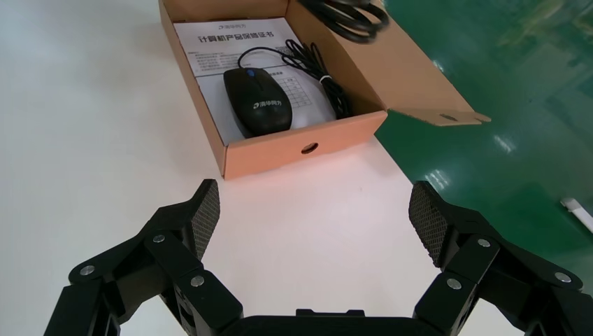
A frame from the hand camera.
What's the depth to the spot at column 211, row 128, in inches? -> 11.2 inches
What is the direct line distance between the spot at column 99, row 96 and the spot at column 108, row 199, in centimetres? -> 11.6 centimetres
